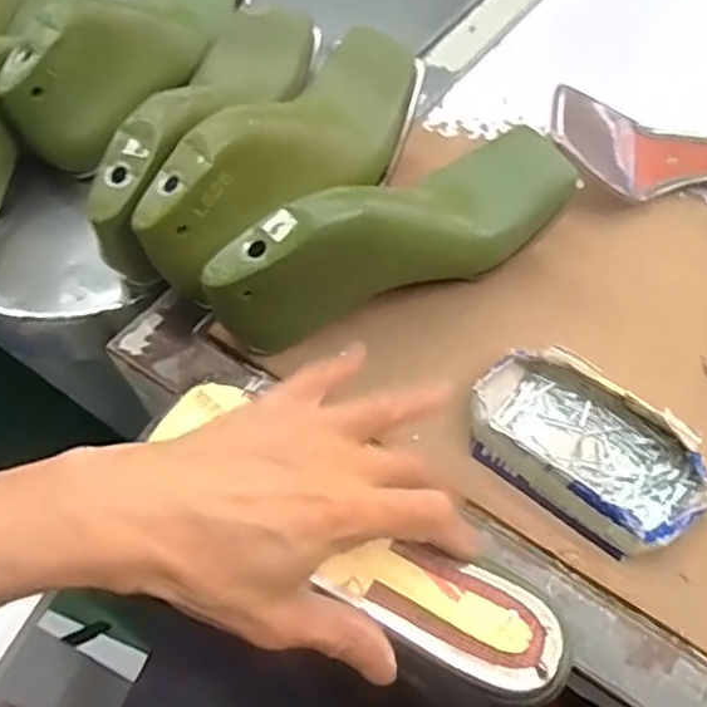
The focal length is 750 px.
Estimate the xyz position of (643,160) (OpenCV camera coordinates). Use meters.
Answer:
(0.206, -0.137, 0.518)

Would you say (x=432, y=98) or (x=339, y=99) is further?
(x=432, y=98)

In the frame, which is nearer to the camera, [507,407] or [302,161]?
[507,407]

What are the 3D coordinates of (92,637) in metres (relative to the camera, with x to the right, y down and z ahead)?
(-0.269, 0.296, 0.813)

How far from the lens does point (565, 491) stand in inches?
15.24

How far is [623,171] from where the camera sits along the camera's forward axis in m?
0.505

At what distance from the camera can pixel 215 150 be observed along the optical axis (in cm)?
44.3

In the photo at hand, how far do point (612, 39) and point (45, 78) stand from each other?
17.08 inches

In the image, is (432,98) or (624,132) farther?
(432,98)

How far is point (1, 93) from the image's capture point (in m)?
0.512

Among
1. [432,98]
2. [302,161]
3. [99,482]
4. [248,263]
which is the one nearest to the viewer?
[99,482]

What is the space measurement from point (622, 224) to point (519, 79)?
167mm

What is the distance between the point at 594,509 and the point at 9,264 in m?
0.436

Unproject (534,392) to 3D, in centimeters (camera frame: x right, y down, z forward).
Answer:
(10.8, 2.3, 44.0)

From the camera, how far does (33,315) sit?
1.701 feet

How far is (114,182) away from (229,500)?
0.249 meters

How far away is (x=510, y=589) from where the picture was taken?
1.083 ft

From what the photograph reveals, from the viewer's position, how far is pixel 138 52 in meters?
0.548

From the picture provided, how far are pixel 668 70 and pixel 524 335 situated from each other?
0.955 ft

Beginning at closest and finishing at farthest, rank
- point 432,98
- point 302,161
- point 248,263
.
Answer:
point 248,263 → point 302,161 → point 432,98

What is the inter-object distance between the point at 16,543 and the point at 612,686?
0.273m

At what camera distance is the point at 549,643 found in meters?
0.313

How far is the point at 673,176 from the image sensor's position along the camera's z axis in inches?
20.28
